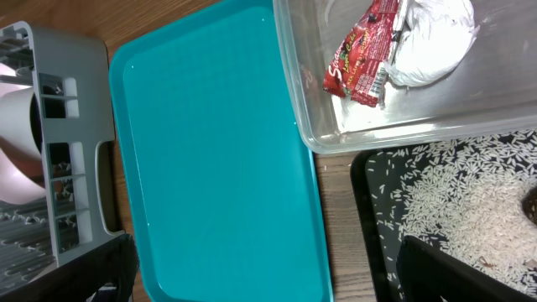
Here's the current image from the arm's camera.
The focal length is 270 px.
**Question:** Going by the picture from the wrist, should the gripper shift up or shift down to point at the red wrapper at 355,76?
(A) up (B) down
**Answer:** A

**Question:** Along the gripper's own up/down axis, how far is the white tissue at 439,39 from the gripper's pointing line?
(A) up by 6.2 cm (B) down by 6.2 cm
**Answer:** A

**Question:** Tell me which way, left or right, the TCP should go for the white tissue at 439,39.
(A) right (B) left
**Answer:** A

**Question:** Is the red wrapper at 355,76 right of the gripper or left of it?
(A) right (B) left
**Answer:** A

